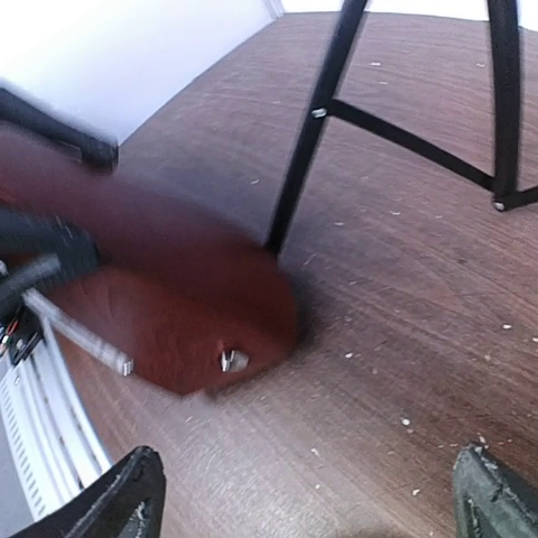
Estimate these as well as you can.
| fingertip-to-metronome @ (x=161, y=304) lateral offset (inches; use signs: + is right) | -2.7 |
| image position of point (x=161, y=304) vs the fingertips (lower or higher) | higher |
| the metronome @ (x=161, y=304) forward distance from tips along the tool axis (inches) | 3.6 |
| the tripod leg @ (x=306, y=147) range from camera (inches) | 8.0 |
